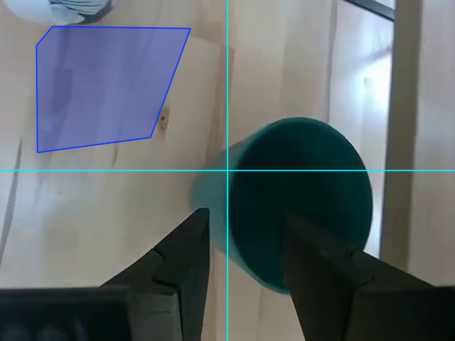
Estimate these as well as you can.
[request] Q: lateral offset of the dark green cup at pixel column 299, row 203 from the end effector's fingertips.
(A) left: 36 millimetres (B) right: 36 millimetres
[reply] B
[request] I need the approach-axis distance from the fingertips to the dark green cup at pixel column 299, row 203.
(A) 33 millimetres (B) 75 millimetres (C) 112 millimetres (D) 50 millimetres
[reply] B
